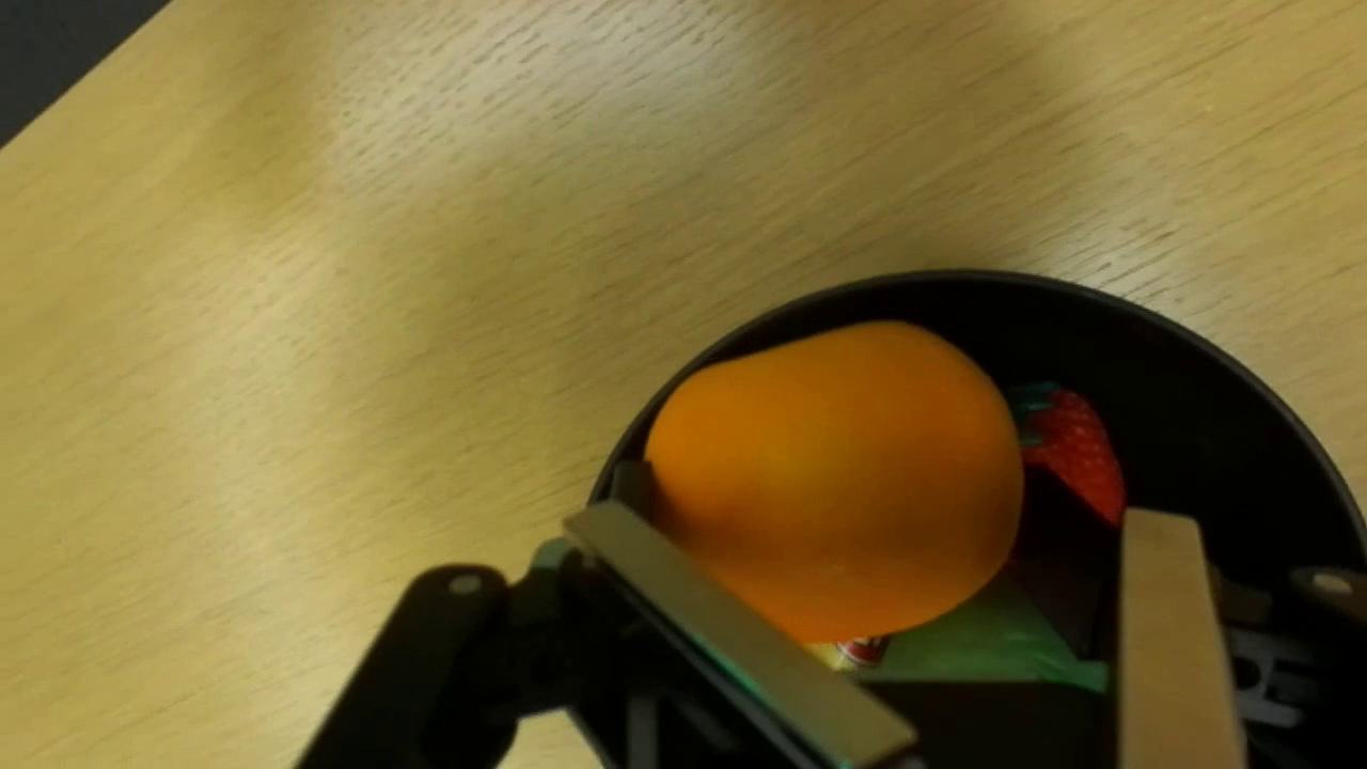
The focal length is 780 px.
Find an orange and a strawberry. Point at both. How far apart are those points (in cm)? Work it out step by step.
Orange: pixel (844, 470), depth ≈ 13.8 cm
Strawberry: pixel (1072, 455), depth ≈ 18.7 cm
Difference across the image ≈ 6.4 cm
Depth difference = 18.7 - 13.8 = 4.9 cm
Straight-line distance = √(difference across the image² + depth difference²) = √(6.4² + 4.9²) = 8.1 cm
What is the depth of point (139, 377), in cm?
28.3
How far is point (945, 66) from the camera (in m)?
0.21
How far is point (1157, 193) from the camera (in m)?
0.20
